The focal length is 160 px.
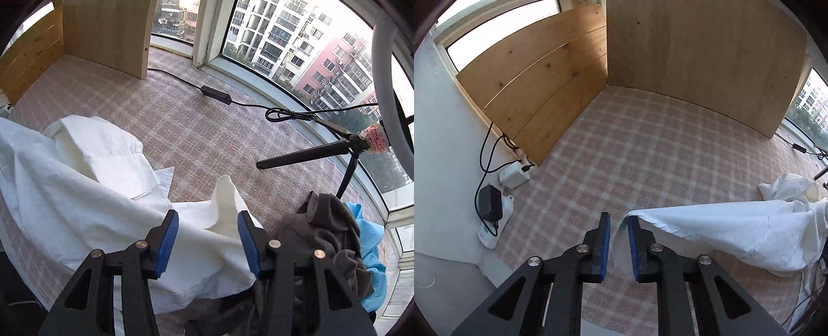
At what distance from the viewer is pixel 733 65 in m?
0.25

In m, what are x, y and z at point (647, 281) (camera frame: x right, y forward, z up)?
(0.014, 0.066, -0.054)

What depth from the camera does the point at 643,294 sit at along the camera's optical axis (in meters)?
0.20

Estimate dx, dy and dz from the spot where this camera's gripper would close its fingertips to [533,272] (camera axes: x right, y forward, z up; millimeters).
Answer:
(-41, -73, -12)

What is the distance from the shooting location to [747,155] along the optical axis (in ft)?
0.96

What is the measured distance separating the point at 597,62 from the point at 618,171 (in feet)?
1.09

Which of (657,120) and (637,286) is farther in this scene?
(657,120)

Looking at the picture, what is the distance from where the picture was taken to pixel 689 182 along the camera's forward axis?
0.28m

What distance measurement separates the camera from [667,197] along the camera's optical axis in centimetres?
26.7

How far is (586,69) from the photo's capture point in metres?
0.35

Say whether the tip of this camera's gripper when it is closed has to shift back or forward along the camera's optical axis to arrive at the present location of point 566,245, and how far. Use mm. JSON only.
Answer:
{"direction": "forward", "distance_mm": 111}

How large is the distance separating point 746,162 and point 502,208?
0.55 m

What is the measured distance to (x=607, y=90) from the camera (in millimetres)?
420

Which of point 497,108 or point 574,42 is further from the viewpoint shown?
point 574,42

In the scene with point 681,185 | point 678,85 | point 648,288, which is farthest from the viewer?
point 678,85

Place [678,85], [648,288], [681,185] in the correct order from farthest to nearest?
[678,85] > [681,185] > [648,288]

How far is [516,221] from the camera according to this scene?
0.26m

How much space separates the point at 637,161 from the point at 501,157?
0.29 meters

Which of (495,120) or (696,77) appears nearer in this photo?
(495,120)

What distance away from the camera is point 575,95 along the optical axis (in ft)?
1.16

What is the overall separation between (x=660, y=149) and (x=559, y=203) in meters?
0.22

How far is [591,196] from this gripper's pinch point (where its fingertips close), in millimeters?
155

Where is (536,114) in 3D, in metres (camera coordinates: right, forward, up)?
(-0.170, 0.283, 0.126)

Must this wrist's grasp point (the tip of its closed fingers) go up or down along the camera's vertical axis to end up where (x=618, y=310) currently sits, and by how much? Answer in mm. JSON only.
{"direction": "down", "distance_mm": 183}

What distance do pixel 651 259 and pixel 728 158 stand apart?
32.6 centimetres

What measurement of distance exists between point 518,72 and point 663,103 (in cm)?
35.1

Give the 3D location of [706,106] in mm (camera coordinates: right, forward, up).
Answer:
(253, 375, 195)
